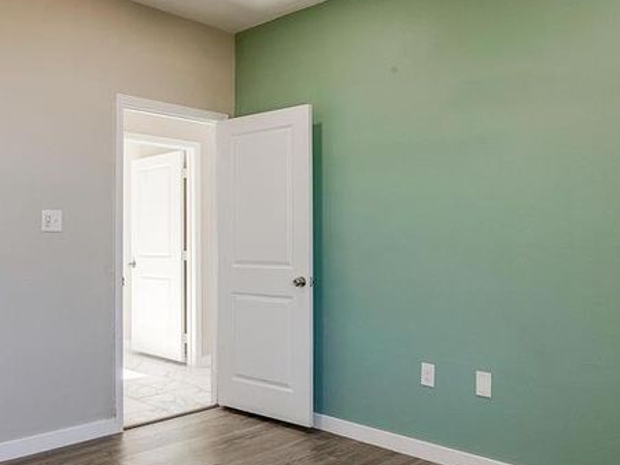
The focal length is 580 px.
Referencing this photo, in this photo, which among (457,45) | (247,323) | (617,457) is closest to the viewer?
(617,457)

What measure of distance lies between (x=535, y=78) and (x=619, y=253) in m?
0.93

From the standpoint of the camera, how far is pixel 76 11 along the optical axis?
134 inches

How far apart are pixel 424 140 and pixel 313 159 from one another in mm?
790

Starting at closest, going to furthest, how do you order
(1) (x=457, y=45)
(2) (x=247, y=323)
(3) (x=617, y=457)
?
(3) (x=617, y=457)
(1) (x=457, y=45)
(2) (x=247, y=323)

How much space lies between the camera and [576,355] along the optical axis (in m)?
2.89

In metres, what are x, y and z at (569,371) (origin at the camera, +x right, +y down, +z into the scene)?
(1.21, 0.65, 2.91)

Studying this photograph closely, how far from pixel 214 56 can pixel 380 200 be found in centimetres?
171

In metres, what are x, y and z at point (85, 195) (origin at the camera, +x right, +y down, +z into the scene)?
(-1.37, -0.23, 3.43)

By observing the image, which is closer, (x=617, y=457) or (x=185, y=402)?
(x=617, y=457)

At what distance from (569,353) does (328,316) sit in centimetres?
143

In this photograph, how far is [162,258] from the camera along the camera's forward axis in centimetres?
580

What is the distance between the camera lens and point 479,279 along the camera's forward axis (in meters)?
3.19

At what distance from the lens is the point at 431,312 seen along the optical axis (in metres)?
3.36

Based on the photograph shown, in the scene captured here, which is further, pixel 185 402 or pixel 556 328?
pixel 185 402

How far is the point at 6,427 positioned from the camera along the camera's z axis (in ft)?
10.0

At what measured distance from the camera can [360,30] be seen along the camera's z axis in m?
3.70

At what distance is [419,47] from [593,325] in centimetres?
174

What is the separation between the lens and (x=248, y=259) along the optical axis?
4.03m

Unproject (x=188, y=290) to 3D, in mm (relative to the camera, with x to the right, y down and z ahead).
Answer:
(-1189, 559, 5556)

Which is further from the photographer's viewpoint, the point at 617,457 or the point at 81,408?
the point at 81,408

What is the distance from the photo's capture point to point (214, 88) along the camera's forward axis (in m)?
4.26

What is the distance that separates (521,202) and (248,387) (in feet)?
7.03
